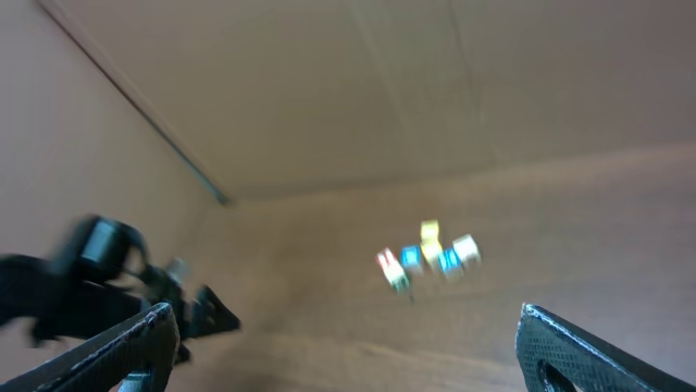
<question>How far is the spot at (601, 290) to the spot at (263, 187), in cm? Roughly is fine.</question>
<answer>82 centimetres</answer>
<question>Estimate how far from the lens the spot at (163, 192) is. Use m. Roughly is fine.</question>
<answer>1.06 metres</answer>
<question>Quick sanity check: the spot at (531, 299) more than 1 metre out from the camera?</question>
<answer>no</answer>
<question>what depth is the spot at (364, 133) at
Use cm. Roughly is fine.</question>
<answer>74 centimetres</answer>
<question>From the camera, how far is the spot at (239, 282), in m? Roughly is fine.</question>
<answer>0.81 metres</answer>
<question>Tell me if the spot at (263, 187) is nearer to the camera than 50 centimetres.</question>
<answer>no</answer>
